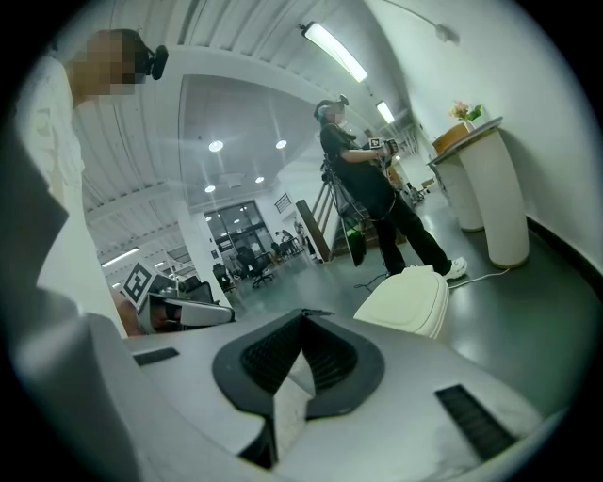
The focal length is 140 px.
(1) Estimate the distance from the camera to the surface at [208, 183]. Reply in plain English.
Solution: In camera coordinates, the surface at [208, 183] has a depth of 5.32 meters.
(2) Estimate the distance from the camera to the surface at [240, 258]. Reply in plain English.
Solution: In camera coordinates, the surface at [240, 258] has a depth of 3.64 meters.
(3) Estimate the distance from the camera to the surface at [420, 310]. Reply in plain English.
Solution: In camera coordinates, the surface at [420, 310] has a depth of 0.25 meters.
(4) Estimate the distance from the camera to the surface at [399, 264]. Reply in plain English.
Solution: In camera coordinates, the surface at [399, 264] has a depth of 0.98 meters.
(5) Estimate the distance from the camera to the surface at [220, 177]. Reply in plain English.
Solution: In camera coordinates, the surface at [220, 177] has a depth of 5.39 meters.
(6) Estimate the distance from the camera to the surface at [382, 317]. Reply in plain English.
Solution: In camera coordinates, the surface at [382, 317] has a depth of 0.30 meters.
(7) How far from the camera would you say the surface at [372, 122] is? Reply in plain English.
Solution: The depth of the surface at [372, 122] is 2.93 meters.
